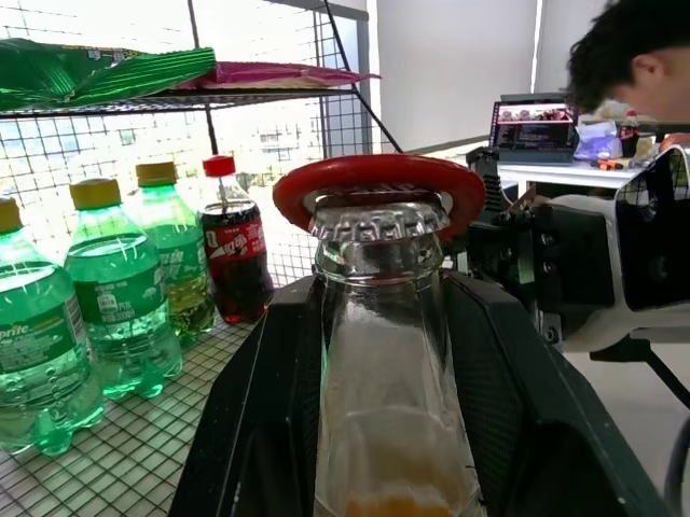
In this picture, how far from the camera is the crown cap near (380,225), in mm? Roughly 85 millimeters from the viewpoint.
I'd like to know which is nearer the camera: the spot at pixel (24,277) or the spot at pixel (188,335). Pretty sure it's the spot at pixel (24,277).
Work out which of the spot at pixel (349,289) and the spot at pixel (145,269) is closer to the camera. The spot at pixel (349,289), I think.
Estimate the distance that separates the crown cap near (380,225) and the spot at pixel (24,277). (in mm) My estimate is 253 millimeters.
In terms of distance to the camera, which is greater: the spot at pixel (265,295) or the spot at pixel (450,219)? It would be the spot at pixel (265,295).
